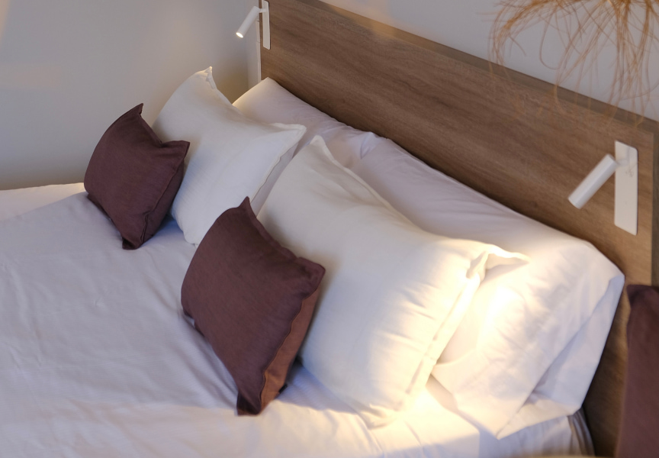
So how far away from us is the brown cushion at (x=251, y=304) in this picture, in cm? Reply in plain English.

Relative to the camera, the brown cushion at (x=251, y=304) sits at a depth of 207.9 centimeters.

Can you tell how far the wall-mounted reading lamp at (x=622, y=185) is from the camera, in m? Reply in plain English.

From the lens, the wall-mounted reading lamp at (x=622, y=185) is about 1.965 meters away.

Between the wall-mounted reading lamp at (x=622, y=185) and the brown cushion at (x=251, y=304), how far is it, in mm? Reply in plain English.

Straight-line distance, the brown cushion at (x=251, y=304) to the wall-mounted reading lamp at (x=622, y=185): 832 millimeters.

